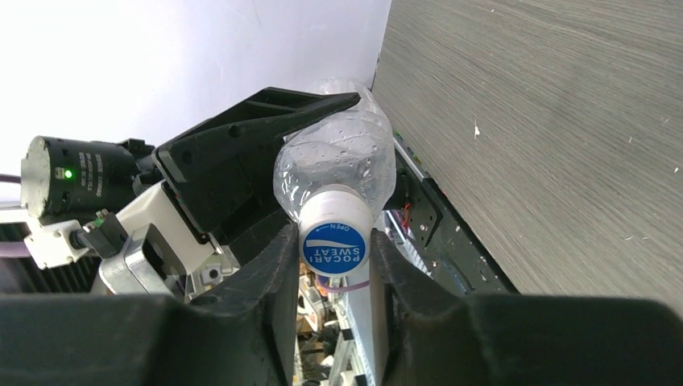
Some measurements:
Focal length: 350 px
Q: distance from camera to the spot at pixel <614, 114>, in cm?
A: 25.4 cm
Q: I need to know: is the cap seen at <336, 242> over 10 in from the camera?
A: No
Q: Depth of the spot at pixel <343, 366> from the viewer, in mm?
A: 899 mm
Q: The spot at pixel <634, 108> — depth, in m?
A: 0.242 m
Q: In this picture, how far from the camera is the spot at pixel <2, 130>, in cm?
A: 62.4 cm
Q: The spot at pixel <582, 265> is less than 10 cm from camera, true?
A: No
